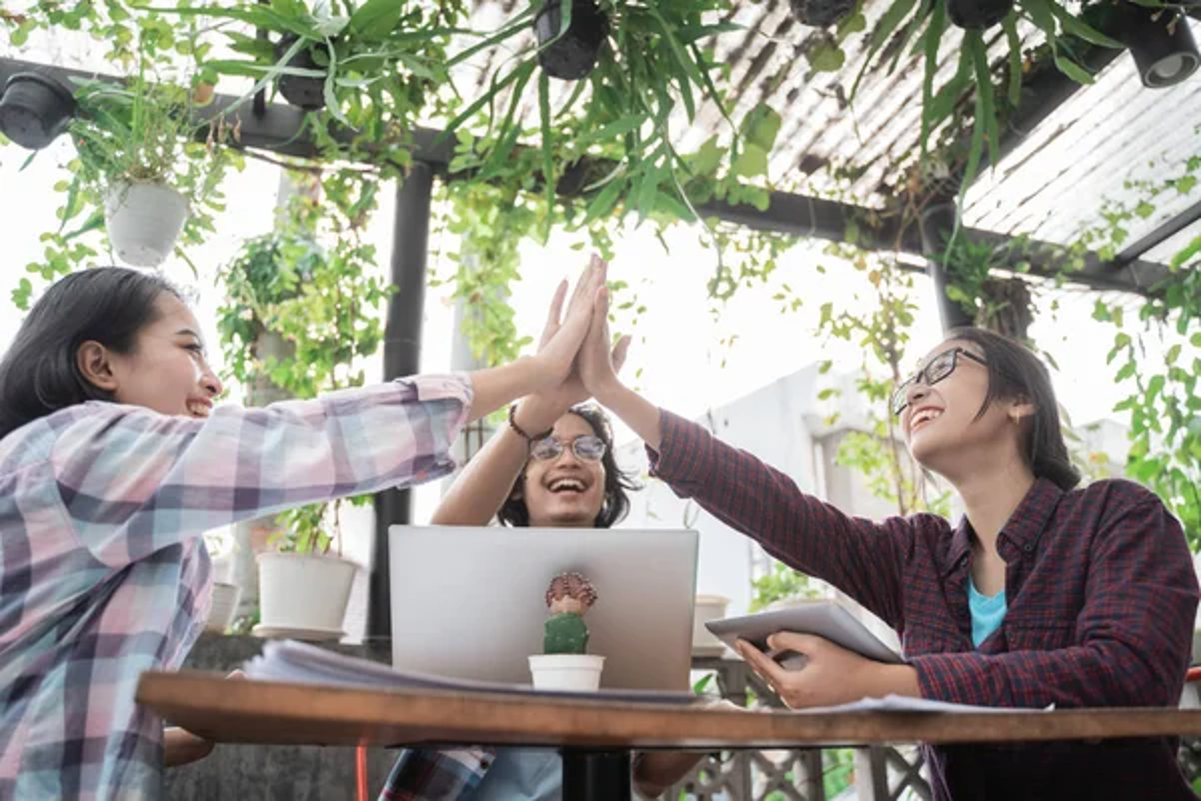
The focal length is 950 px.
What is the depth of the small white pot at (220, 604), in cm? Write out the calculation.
Edges: (228, 582), (218, 633)
True span ≈ 12.3 cm
Span in the image = sqrt((228 - 218)^2 + (633 - 582)^2) = 52 px
Distance = focal length * true span / span in the image = 950 * 12.3 / 52 = 224.7 cm
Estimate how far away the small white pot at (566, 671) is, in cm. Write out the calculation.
Edges: (529, 667), (603, 667)
True span ≈ 7.1 cm
Span in the image = 603 - 529 = 74 px
Distance = focal length * true span / span in the image = 950 * 7.1 / 74 = 91.1 cm
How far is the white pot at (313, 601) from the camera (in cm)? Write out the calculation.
Edges: (258, 568), (359, 568)
True span ≈ 24.3 cm
Span in the image = 359 - 258 = 101 px
Distance = focal length * true span / span in the image = 950 * 24.3 / 101 = 228.6 cm
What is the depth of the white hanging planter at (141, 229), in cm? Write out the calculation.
Edges: (146, 179), (146, 269)
True span ≈ 20.1 cm
Span in the image = 269 - 179 = 90 px
Distance = focal length * true span / span in the image = 950 * 20.1 / 90 = 212.2 cm
